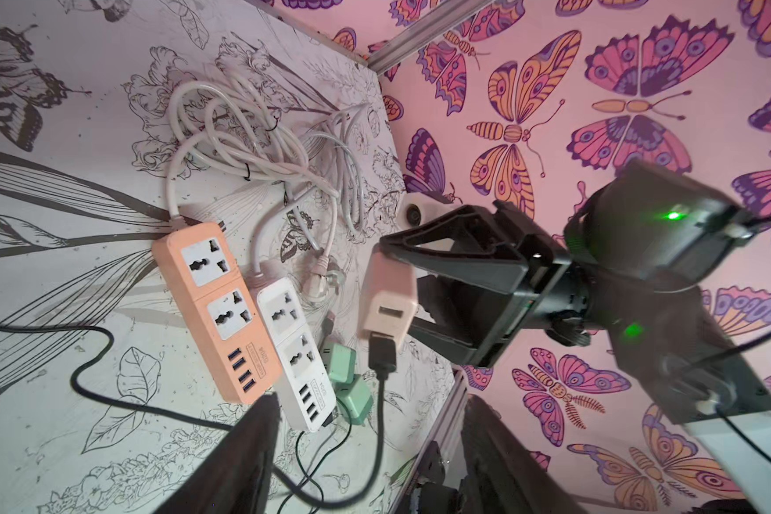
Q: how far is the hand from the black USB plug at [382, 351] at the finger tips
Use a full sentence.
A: The black USB plug at [382, 351] lies roughly 5.7 centimetres from the fingertips.
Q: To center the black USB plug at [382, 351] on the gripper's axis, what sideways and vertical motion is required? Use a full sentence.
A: In gripper coordinates, pointing the fingers straight at the black USB plug at [382, 351] calls for a shift of 0.5 centimetres right and 2.6 centimetres down.
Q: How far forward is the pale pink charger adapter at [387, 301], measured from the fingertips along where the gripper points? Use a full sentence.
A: Along where the gripper points, the separation between its tips and the pale pink charger adapter at [387, 301] is 6.0 centimetres.
